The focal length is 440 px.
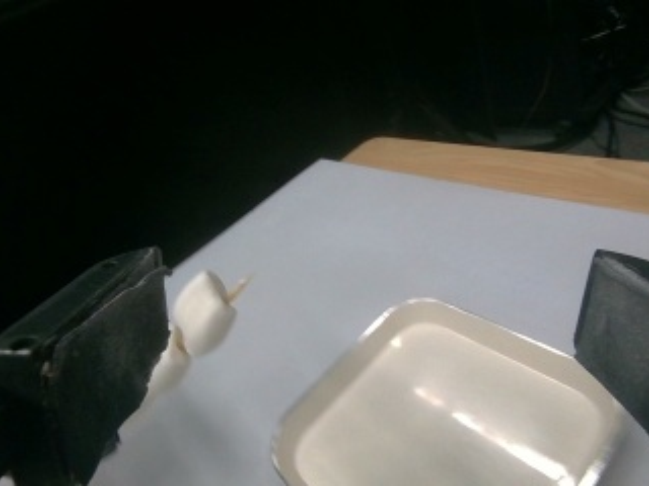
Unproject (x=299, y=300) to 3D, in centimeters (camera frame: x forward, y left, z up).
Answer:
(39.3, 2.3, -5.1)

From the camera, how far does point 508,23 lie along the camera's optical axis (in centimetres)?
131.0

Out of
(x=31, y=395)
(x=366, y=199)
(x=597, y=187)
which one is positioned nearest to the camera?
(x=31, y=395)

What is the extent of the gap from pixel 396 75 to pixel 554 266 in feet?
3.670

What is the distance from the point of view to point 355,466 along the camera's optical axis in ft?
0.826

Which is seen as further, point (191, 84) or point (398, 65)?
point (398, 65)

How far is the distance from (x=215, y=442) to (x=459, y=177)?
352 mm

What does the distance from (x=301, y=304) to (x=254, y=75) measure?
83.2cm

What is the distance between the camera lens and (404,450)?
0.816 ft

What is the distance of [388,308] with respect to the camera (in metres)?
0.343

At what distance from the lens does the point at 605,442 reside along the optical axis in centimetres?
20.1

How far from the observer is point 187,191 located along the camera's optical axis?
1036mm

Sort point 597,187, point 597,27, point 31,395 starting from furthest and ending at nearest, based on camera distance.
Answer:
point 597,27 > point 597,187 > point 31,395

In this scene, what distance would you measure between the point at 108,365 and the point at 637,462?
0.241 metres

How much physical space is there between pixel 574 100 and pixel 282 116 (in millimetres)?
957

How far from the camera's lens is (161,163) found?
99.1 cm

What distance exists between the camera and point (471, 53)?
1.370m

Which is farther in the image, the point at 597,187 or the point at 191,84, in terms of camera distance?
the point at 191,84

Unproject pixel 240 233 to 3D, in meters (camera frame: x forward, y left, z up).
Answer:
(0.535, 0.102, 0.011)

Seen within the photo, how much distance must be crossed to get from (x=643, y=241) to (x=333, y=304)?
229 millimetres

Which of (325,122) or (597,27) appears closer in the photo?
(325,122)

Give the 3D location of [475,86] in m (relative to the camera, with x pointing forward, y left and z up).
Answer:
(1.426, -0.491, 0.511)

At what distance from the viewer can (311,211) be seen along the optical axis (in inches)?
20.17
